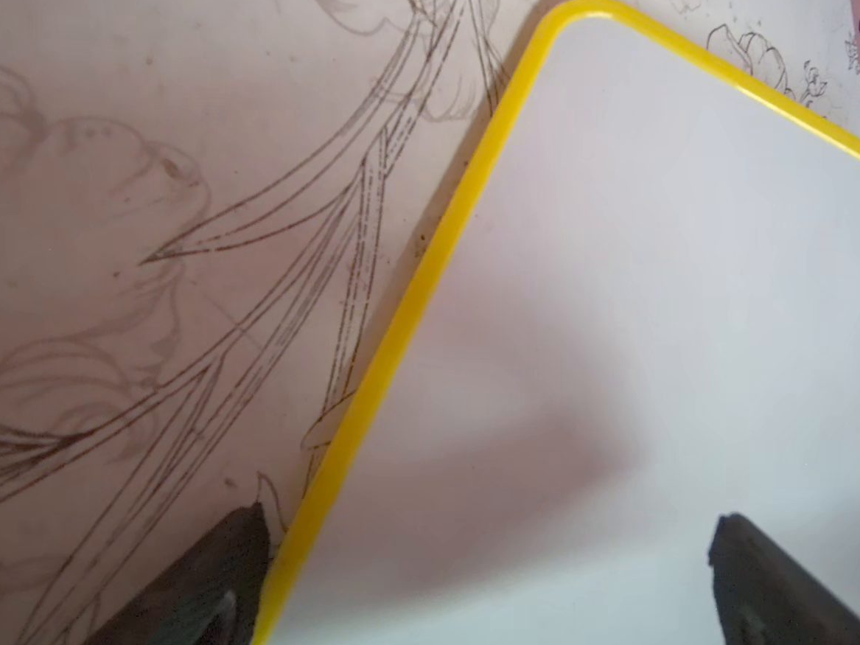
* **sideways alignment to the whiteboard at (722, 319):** Right by 6cm.
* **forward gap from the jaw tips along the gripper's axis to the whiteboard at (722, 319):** 4cm.
